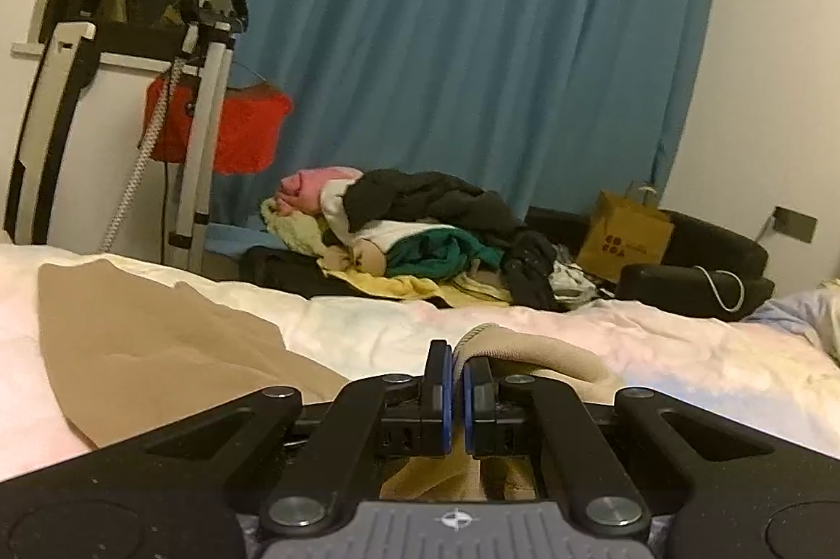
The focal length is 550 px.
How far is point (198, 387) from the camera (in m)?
0.323
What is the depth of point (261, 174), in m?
1.465
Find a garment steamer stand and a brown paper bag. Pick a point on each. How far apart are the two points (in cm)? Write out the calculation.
Garment steamer stand: at (67, 67), depth ≈ 81.9 cm
Brown paper bag: at (627, 231), depth ≈ 177.4 cm
Gap across the image ≈ 136.2 cm
Depth gap = 177.4 - 81.9 = 95.5 cm
Total distance = sqrt(gap across the image^2 + depth gap^2) = sqrt(136.2^2 + 95.5^2) = 166.3 cm
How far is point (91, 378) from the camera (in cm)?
28.8
